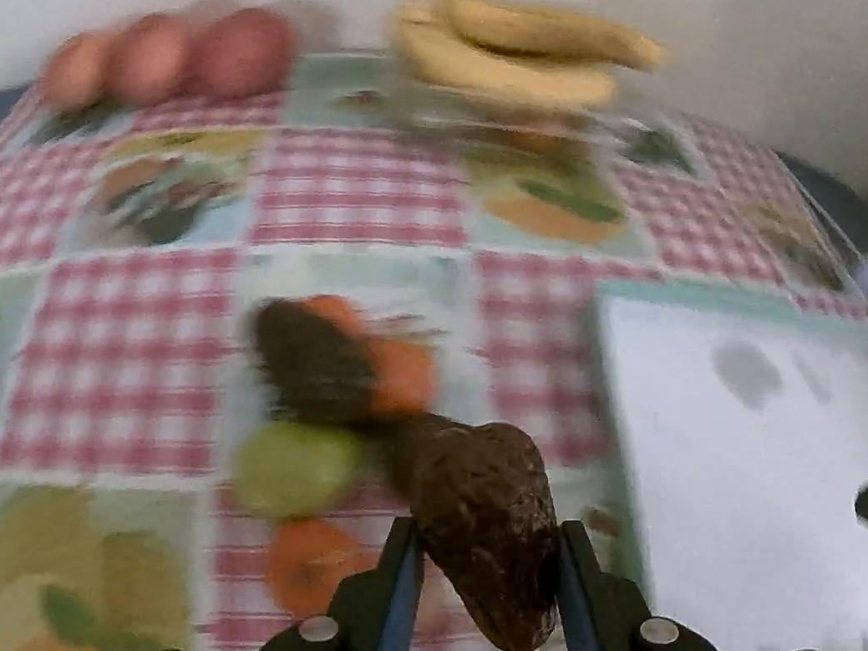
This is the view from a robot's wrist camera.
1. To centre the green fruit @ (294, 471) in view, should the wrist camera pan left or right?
Left.
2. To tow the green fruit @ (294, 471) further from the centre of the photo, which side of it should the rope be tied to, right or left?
Left.
